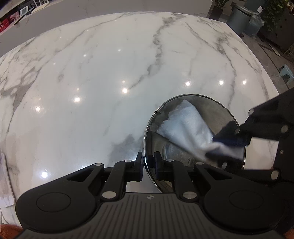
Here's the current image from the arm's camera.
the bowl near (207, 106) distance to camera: 16.6 centimeters
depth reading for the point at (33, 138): 17.8 centimeters
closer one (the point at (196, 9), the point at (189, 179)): the point at (189, 179)
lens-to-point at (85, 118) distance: 20.4 centimeters
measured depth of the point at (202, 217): 4.4 centimeters
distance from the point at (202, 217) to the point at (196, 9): 166.7 centimeters
